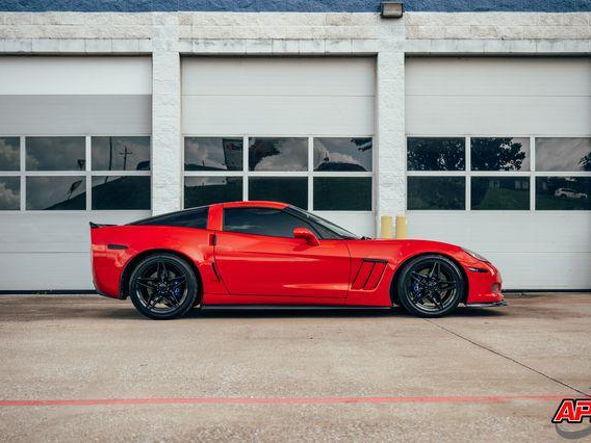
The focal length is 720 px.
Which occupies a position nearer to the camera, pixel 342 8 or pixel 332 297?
pixel 332 297

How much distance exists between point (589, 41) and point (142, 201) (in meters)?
7.98

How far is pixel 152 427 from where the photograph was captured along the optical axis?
3367mm

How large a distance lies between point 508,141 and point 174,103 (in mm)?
5652

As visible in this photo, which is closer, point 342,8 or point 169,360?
point 169,360

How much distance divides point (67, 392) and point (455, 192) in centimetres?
899

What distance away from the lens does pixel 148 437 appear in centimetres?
322

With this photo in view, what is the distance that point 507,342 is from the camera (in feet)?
19.2

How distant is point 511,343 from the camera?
580 cm

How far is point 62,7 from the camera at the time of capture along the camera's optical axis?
12.1 meters

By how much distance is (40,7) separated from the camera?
39.7 feet

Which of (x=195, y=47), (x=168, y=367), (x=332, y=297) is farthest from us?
(x=195, y=47)

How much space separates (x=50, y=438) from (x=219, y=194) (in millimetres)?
8901

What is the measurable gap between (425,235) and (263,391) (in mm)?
8279

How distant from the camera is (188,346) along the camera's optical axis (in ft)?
18.7

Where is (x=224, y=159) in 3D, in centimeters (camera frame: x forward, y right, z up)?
(1204, -120, 104)

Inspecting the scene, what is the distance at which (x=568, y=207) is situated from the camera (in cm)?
1210

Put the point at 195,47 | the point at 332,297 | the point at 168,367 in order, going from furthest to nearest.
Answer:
the point at 195,47, the point at 332,297, the point at 168,367

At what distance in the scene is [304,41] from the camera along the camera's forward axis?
39.3 ft

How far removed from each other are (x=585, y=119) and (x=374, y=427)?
10.3m

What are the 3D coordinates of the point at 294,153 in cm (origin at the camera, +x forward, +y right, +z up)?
(1209, -1, 115)

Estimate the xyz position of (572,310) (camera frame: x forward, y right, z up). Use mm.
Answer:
(8608, 3332, -1069)
